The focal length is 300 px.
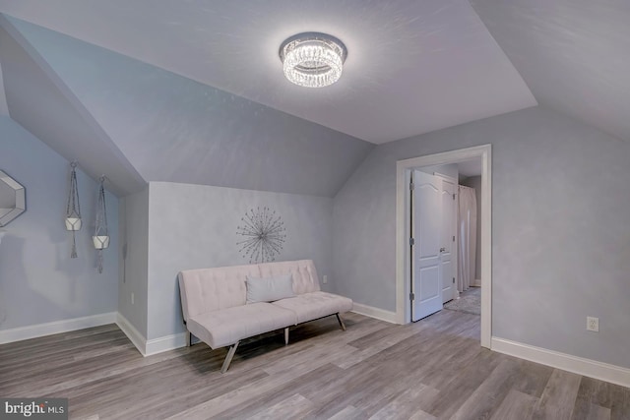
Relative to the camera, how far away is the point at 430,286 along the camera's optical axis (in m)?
4.17

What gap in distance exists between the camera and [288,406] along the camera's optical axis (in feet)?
6.68

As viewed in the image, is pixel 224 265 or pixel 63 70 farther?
pixel 224 265

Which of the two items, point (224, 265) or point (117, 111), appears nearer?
point (117, 111)

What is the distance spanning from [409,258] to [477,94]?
81.9 inches

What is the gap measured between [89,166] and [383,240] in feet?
12.0

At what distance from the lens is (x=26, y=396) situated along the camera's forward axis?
214 centimetres

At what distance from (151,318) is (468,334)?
3397mm

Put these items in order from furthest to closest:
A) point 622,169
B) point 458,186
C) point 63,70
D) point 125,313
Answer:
point 458,186 → point 125,313 → point 622,169 → point 63,70

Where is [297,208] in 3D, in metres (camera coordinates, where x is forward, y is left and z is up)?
(4.17, 0.24, 0.03)

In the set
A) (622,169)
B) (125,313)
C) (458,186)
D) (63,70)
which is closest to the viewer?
(63,70)

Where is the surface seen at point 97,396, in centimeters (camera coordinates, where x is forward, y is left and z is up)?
(214, 157, -136)

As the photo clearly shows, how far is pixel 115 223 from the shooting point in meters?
3.85

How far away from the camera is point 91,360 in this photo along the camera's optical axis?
2.72 metres

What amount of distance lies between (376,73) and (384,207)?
2.10 meters

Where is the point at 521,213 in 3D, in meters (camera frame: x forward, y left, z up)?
(2.85, -1.99, -0.04)

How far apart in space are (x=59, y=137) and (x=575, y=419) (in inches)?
194

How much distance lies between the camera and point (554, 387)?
2.31 meters

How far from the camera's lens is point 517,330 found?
112 inches

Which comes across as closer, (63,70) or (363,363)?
(63,70)

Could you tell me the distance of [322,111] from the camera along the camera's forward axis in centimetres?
291

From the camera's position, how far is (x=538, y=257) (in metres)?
2.74

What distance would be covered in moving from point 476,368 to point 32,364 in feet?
13.0
